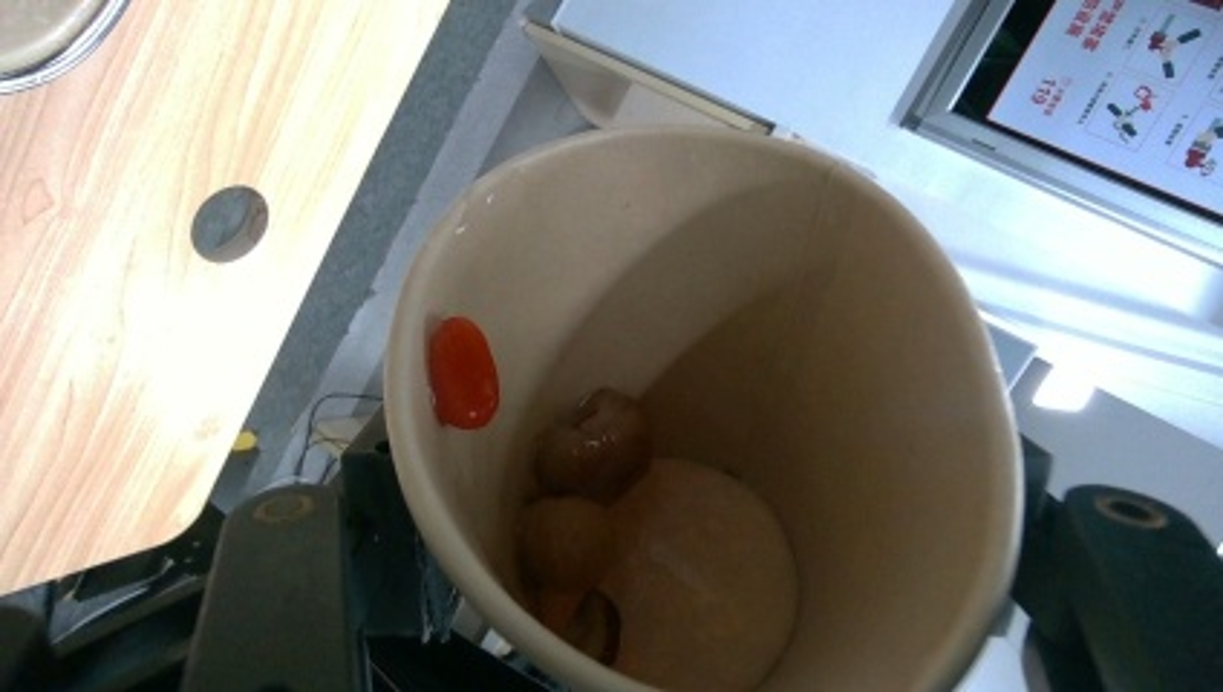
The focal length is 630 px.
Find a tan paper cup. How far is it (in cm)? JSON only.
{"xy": [685, 266], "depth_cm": 12.0}
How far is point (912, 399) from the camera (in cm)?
8.7
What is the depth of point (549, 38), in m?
1.512
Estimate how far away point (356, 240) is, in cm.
139.0
